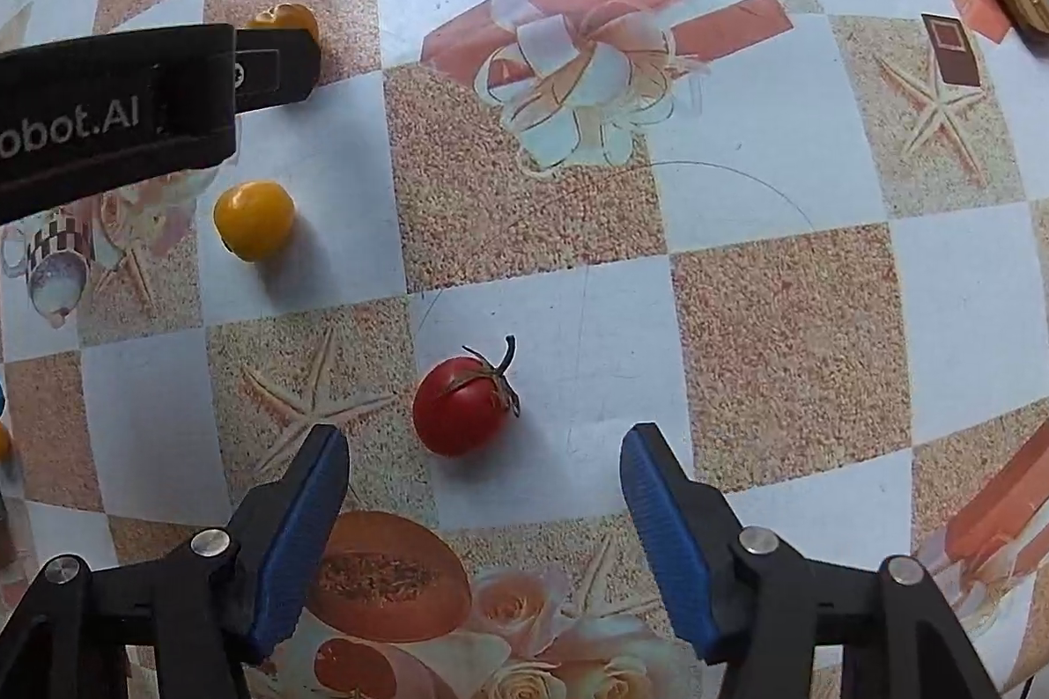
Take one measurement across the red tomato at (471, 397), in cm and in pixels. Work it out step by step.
Physical span: about 2.4 cm
Opposite edges: (412, 411), (512, 389)
Span in pixels = sqrt((512 - 412)^2 + (411 - 389)^2) = 102 px
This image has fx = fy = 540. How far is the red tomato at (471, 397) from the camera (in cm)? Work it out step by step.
Distance from the camera = focal length * physical span / span in pixels = 540 * 2.4 / 102 = 12.7 cm
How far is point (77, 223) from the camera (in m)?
0.162
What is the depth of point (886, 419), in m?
0.114
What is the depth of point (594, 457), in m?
0.129
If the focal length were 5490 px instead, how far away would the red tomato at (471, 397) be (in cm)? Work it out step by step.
Distance from the camera = focal length * physical span / span in pixels = 5490 * 2.4 / 102 = 129.2 cm
